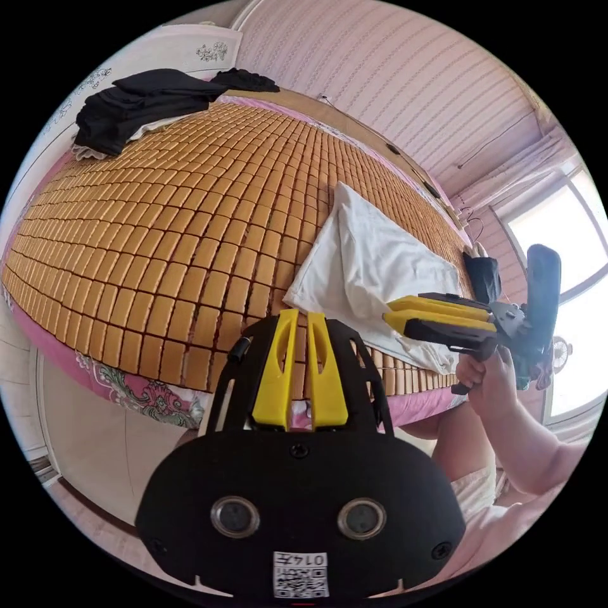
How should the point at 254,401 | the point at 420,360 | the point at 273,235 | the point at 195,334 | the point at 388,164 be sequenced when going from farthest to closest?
the point at 388,164
the point at 420,360
the point at 273,235
the point at 195,334
the point at 254,401

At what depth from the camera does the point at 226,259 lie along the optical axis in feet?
0.65

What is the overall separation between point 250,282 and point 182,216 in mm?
137

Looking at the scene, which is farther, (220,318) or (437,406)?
(437,406)

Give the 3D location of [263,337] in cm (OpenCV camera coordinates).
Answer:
(-2.3, 1.5, 9.5)

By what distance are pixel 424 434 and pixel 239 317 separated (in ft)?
2.28

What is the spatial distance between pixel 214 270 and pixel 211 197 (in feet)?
0.41

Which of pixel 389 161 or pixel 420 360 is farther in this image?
pixel 389 161

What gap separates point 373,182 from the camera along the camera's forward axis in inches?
18.44

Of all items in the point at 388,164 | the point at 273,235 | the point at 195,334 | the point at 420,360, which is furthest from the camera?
the point at 388,164

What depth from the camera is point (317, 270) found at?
0.25 metres

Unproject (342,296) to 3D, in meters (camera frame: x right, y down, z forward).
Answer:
(0.053, -0.020, 0.254)

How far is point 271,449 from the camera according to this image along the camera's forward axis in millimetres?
46

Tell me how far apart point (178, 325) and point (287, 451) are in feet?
0.55

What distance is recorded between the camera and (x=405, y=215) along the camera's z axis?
48.4cm

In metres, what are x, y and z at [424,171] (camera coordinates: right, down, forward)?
(1.182, -1.377, 1.207)

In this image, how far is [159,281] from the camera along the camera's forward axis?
0.518 feet

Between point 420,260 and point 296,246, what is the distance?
363mm

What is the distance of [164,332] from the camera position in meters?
0.15

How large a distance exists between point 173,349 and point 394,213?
601 mm

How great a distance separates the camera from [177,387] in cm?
14.1

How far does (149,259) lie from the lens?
0.16m

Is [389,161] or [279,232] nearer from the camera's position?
[279,232]
